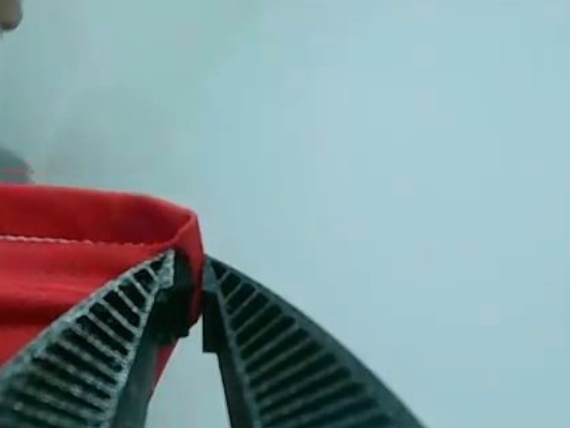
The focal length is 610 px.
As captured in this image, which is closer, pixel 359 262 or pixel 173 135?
pixel 359 262

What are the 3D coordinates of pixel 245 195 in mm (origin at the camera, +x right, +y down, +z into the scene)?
(-55, -26, 843)

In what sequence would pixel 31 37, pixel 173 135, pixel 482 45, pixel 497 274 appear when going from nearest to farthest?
pixel 497 274 < pixel 482 45 < pixel 173 135 < pixel 31 37

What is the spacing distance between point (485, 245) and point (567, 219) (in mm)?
75

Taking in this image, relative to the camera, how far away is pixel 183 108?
1006 mm

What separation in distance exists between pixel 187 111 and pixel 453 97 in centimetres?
46.4

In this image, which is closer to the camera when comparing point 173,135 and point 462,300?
point 462,300

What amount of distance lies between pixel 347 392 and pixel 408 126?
642mm

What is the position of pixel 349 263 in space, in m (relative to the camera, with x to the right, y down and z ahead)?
(0.071, 0.055, 0.700)

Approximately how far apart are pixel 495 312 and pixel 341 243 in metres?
0.192

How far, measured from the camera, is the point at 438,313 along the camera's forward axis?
2.013 feet

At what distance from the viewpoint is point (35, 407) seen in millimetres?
86

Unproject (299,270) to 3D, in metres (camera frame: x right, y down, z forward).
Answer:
(0.016, 0.067, 0.742)

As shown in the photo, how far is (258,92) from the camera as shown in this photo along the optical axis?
2.942ft

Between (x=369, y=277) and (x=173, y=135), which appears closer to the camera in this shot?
(x=369, y=277)

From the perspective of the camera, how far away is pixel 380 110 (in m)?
0.744

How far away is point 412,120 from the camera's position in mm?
709

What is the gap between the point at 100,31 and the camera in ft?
3.911

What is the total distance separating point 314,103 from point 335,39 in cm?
9.7

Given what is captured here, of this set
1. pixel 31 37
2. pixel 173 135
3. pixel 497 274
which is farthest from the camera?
pixel 31 37

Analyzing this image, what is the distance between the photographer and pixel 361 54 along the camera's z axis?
0.795 meters

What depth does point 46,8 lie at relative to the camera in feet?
3.906

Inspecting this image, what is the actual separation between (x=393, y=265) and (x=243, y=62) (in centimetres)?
44.0
